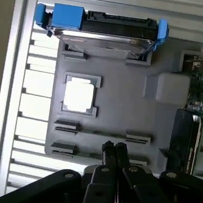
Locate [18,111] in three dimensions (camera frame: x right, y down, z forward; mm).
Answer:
(-137, 16, 363)

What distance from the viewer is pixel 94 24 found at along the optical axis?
0.629 feet

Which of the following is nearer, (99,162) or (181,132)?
(181,132)

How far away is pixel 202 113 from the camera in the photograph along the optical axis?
10.56 inches

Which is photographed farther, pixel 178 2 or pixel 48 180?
pixel 178 2

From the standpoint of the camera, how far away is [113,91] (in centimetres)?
34.0

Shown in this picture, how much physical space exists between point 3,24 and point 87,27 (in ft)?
3.947

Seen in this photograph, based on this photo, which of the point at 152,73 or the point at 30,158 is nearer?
the point at 152,73

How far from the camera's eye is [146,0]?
340 mm

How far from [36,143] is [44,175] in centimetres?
5.4

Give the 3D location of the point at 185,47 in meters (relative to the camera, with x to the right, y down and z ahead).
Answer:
(0.128, -0.082, 0.336)

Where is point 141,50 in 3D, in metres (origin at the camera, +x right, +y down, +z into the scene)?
(0.039, -0.051, 0.216)

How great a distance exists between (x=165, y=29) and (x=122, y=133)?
0.199 m

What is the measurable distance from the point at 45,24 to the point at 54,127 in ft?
0.563

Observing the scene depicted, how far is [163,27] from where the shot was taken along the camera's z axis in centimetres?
17.8

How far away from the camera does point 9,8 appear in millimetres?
1203

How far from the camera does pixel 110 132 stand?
1.133 ft

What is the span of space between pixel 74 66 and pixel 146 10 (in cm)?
14.1

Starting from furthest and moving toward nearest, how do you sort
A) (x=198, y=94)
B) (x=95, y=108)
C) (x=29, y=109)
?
(x=29, y=109) → (x=95, y=108) → (x=198, y=94)

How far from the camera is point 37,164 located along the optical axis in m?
0.369

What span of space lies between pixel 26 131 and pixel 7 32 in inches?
41.61

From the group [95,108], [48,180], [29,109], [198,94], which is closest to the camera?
[48,180]

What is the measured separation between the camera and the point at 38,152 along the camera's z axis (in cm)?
36.6
